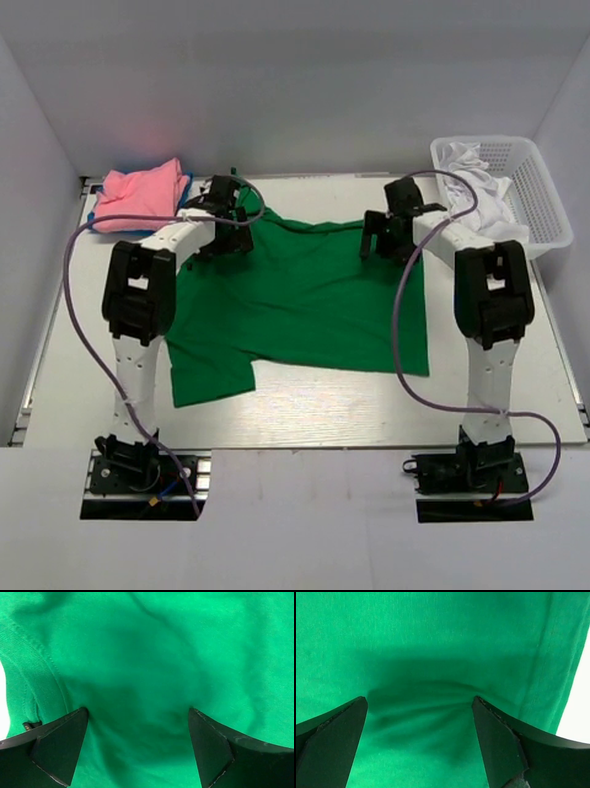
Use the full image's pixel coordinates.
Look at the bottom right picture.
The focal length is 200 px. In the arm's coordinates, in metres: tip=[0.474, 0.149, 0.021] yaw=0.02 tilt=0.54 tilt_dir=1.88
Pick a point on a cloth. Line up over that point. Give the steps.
Cloth: at (418, 616)
Going straight down, the gripper lands at: (420, 699)
Gap right in the picture ≈ -0.001 m
Gap up in the picture ≈ 0.061 m
Picture right, in the arm's axes = (cos(yaw), sin(yaw)) = (cos(0.02), sin(0.02)) = (1.000, 0.020)
Picture up, in the arm's axes = (-sin(yaw), cos(yaw)) = (-0.020, 1.000)
Move = gap right × picture right + gap up × picture up = -0.001 × (1.000, 0.020) + 0.061 × (-0.020, 1.000) = (-0.002, 0.061) m
Goal = tip + move = (0.474, 0.149) + (-0.002, 0.061) = (0.472, 0.210) m
Distance to move = √((-0.002)² + 0.061²) = 0.061 m
Lined up to begin with (within 0.02 m)? 0.061 ≥ 0.02, so no
